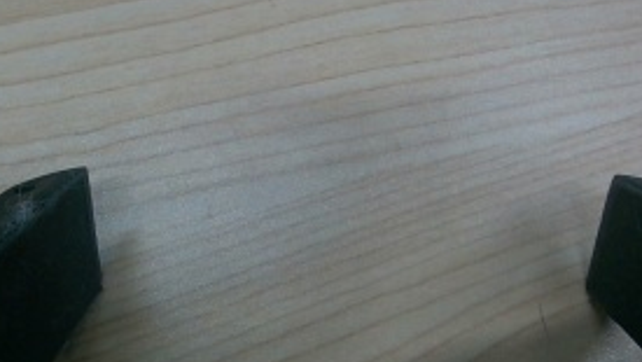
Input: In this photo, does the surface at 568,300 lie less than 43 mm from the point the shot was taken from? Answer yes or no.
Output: No.
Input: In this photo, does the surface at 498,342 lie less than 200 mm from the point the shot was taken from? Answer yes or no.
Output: Yes.
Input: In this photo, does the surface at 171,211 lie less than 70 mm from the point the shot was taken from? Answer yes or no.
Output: No.
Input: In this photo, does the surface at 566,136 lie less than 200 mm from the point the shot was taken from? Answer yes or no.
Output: Yes.
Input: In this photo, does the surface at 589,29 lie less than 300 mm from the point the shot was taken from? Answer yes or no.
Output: Yes.
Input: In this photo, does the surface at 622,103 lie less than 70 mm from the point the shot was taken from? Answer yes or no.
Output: No.
